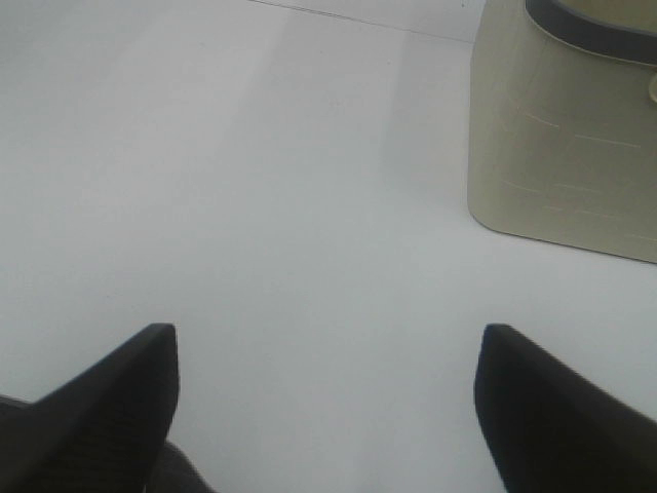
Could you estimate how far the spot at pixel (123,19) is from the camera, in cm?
I'd estimate 63.0 centimetres.
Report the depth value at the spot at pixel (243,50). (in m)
The depth is 0.609 metres.
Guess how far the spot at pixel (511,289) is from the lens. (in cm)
42.8 centimetres.
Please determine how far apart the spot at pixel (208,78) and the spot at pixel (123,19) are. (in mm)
Looks like 159 millimetres.
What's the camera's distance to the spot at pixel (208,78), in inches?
Somewhere near 22.4 inches.
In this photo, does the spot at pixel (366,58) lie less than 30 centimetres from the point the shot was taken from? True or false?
False
